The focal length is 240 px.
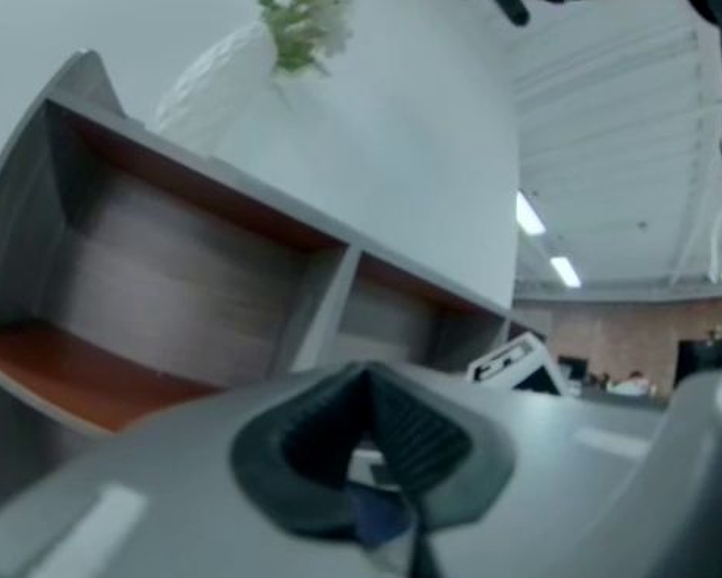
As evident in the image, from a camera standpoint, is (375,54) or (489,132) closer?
(375,54)

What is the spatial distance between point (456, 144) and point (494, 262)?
330 mm

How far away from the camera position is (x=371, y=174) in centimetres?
36.5

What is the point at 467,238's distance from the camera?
51.8 centimetres

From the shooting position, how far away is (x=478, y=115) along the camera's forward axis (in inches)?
22.28

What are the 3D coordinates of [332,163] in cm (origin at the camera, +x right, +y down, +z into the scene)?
(-4.4, -19.1, 32.7)

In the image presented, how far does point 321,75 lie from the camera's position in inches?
9.95

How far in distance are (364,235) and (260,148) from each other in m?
0.201

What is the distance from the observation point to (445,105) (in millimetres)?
475

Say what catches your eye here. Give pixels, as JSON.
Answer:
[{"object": "green plant", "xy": [301, 0]}]

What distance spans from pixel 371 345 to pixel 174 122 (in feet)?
1.231

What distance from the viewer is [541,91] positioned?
100.3cm

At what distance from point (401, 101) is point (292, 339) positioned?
1.623 feet

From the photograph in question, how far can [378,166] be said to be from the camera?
371 mm

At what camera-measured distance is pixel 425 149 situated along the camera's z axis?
0.432 m

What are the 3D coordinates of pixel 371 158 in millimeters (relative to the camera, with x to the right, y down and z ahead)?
(19, -222, 363)

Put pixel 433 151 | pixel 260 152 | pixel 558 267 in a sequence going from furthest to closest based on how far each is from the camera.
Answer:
pixel 558 267 → pixel 433 151 → pixel 260 152
